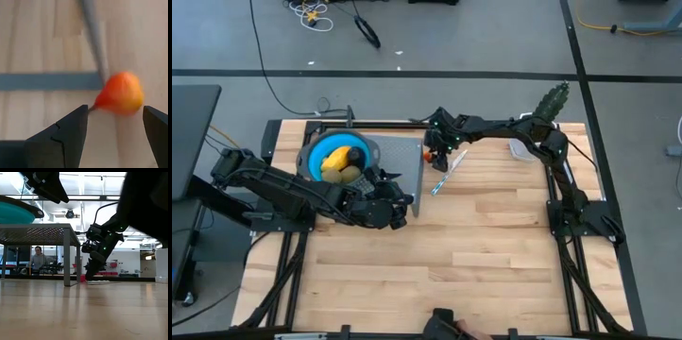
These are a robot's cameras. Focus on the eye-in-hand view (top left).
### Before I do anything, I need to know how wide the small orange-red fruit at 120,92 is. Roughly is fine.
34 millimetres

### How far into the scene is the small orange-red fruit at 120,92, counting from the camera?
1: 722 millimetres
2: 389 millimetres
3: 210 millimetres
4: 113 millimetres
4

